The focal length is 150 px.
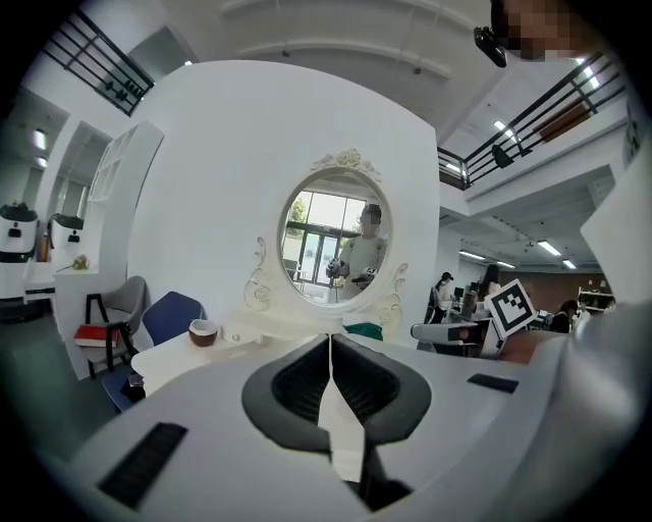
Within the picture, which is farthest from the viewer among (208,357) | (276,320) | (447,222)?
(447,222)

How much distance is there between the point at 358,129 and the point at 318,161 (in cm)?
27.6

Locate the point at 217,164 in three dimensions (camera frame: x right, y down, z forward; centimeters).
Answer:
(-56.0, -49.0, 61.2)

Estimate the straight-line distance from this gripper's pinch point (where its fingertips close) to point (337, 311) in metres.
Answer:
0.48

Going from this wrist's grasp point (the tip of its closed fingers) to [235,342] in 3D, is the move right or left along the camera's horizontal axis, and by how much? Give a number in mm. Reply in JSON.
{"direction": "left", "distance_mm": 324}

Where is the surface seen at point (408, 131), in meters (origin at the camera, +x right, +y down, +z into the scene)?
(0.422, -0.676, 0.605)

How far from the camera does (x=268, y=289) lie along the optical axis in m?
0.58

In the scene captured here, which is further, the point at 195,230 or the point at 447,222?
the point at 447,222

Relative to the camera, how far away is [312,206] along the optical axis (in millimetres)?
625

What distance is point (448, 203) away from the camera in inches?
86.84

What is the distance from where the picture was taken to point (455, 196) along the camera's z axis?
2193 mm

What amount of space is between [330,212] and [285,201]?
0.19 m

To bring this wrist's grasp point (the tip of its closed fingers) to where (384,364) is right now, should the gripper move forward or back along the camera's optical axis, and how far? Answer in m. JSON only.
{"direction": "back", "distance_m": 0.047}

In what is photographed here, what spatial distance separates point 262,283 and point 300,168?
0.50 metres

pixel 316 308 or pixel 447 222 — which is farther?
pixel 447 222

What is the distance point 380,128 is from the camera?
0.60 metres

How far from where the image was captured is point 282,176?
0.59 metres

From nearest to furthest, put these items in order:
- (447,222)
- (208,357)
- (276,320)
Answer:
(208,357) → (276,320) → (447,222)

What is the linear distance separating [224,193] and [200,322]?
0.56 meters

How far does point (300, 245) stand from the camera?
2.038ft

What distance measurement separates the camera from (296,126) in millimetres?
599

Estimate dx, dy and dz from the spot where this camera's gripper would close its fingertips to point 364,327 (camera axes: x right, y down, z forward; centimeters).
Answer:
(11.3, 16.7, 36.2)

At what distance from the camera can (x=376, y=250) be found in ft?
1.98

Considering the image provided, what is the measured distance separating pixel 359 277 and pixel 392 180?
0.44 m

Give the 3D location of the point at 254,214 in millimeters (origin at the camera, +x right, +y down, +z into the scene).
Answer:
(-303, -191, 590)

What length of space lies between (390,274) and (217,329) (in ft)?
2.20

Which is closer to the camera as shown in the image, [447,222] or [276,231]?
[276,231]
